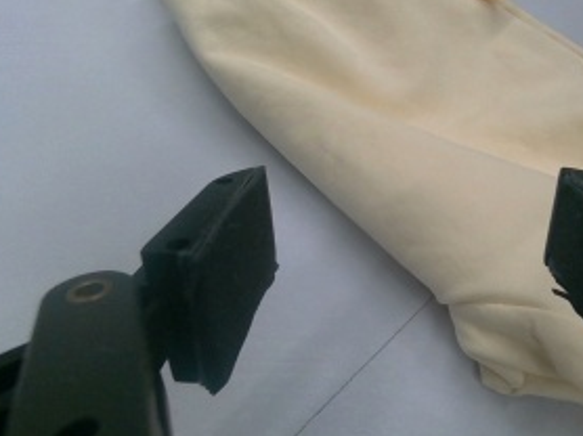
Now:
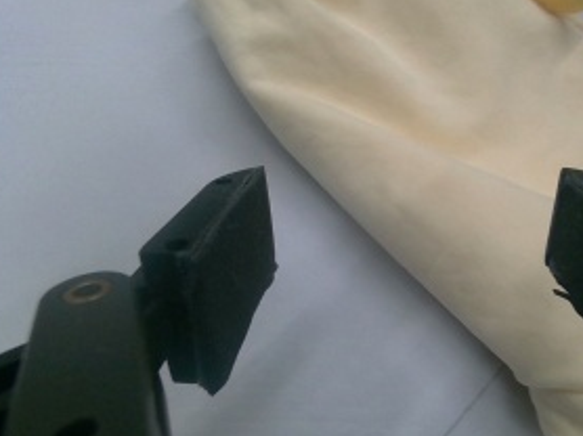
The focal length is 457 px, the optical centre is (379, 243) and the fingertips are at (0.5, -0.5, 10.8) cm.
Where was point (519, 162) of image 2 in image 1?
[451, 123]
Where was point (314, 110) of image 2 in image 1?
[263, 77]
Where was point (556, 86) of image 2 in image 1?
[486, 60]
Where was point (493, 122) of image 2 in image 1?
[426, 89]
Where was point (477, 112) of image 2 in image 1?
[410, 80]
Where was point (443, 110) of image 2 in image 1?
[380, 79]
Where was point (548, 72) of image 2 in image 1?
[478, 48]
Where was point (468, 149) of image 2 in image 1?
[404, 113]
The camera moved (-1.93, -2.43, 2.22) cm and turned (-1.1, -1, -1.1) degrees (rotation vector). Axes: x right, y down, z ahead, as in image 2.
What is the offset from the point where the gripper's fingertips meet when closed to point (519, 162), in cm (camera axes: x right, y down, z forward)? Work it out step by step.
Match in image 1: (451, 123)
Lens distortion: small
Corrected for the turn = (451, 123) rotated by (1.1, 1, 1.1) degrees = (462, 115)
Shift in x = 462 − 519 = -57 px
Pixels from centre = 462 − 379 = 83 px
Depth = (focal length × move right − pixels from centre × move ahead) ÷ shift = (457 × (-1.93) − 83 × 2.22) ÷ (-57) = (-882.01 − 184.26) ÷ (-57) = -1066.27 ÷ (-57) = 18.7 cm
Right of the camera = (x − centre x) × depth ÷ focal length = (519 − 379) × 18.7 ÷ 457 = 5.7 cm
Down from the camera = (y − centre y) × depth ÷ focal length = (162 − 243) × 18.7 ÷ 457 = -3.3 cm
From the fingertips = (right, down, depth) − fingertips = (5.7, -3.3, 18.7) − (0.5, -0.5, 10.8) = (5.2, -2.8, 7.9) cm
Between the fingers? no
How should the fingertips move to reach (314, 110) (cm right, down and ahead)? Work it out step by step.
Match in image 1: (263, 77)
Lens distortion: small
Corrected for the turn = (263, 77) rotated by (1.1, 1, 1.1) degrees = (274, 66)
Shift in y = 66 − 110 = -44 px
Pixels from centre = 66 − 243 = -177 px
Depth = (focal length × move down − pixels from centre × move ahead) ÷ shift = (457 × (-2.43) − (-177) × 2.22) ÷ (-44) = (-1110.51 − (-392.94)) ÷ (-44) = -717.57 ÷ (-44) = 16.3 cm
Right of the camera = (x − centre x) × depth ÷ focal length = (314 − 379) × 16.3 ÷ 457 = -2.3 cm
Down from the camera = (y − centre y) × depth ÷ focal length = (110 − 243) × 16.3 ÷ 457 = -4.7 cm
From the fingertips = (right, down, depth) − fingertips = (-2.3, -4.7, 16.3) − (0.5, -0.5, 10.8) = (-2.8, -4.2, 5.5) cm
Between the fingers? no
